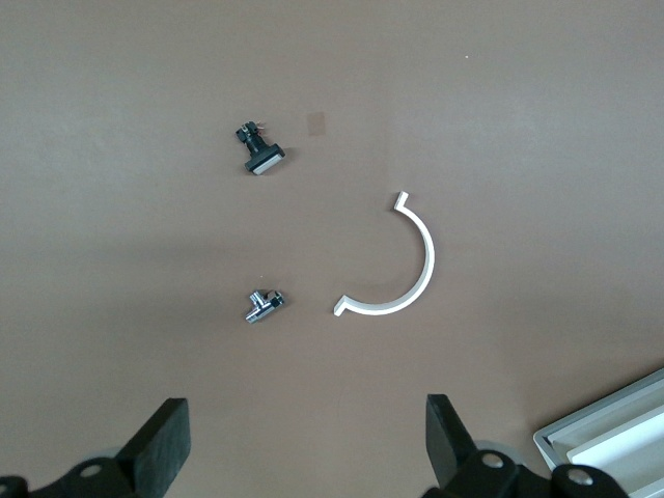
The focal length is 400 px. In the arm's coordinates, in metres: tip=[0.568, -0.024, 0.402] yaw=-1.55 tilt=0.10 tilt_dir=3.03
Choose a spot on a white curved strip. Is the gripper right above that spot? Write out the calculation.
White curved strip: pixel (347, 303)
Spot straight below the gripper: (331, 244)
Gap right in the picture ≈ 0.019 m
Gap up in the picture ≈ -0.083 m
Picture right, in the arm's axes = (cos(yaw), sin(yaw)) = (cos(-1.55), sin(-1.55)) = (0.021, -1.000)
Picture up, in the arm's axes = (-sin(yaw), cos(yaw)) = (1.000, 0.021)
Move = gap right × picture right + gap up × picture up = 0.019 × (0.021, -1.000) + (-0.083) × (1.000, 0.021) = (-0.083, -0.021) m
Goal = tip + move = (0.568, -0.024) + (-0.083, -0.021) = (0.485, -0.045) m
Distance to move = √((-0.083)² + (-0.021)²) = 0.086 m
Lined up (within 0.02 m)? 0.086 ≥ 0.02, so no
